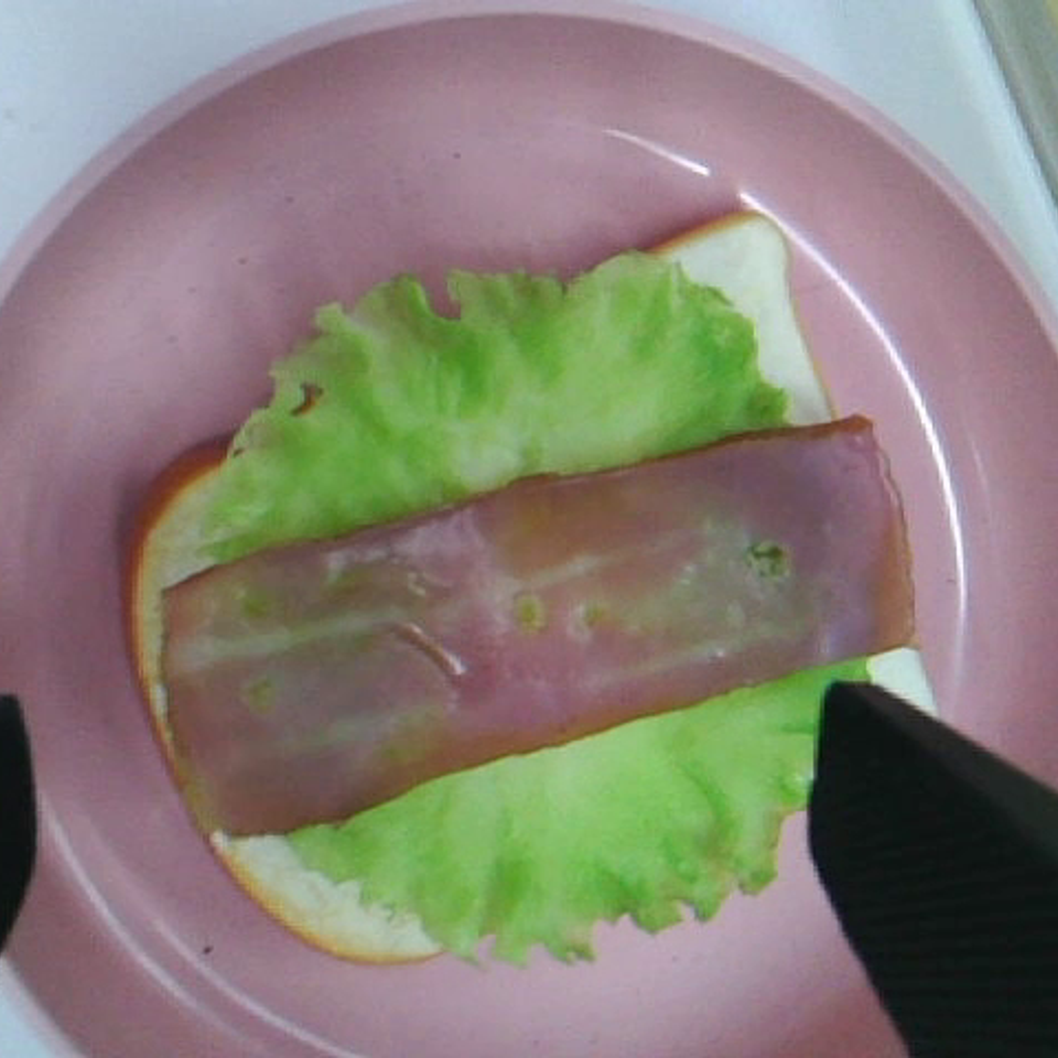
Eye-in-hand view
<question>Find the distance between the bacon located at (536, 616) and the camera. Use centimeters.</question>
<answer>16.7 cm</answer>
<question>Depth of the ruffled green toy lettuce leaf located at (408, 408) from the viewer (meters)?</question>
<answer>0.177 m</answer>
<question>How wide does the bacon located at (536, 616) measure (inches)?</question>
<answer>1.6 in</answer>
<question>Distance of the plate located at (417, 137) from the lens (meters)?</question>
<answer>0.191 m</answer>
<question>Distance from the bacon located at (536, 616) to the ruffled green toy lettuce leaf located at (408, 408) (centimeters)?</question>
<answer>3.9 cm</answer>
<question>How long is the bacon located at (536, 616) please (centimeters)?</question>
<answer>11.9 cm</answer>
